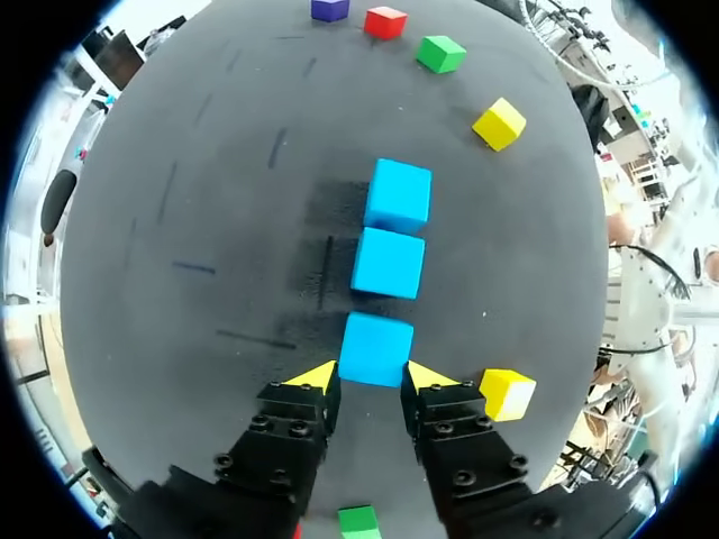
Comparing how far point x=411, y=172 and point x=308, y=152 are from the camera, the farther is point x=308, y=152.
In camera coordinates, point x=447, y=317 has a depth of 14.6 cm.
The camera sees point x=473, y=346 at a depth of 14.9 cm.
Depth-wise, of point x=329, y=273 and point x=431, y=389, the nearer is point x=431, y=389.
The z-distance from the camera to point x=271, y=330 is 12.8 cm.
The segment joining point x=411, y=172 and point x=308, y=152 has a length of 7.0 cm.
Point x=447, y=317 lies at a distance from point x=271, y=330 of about 11.0 cm.
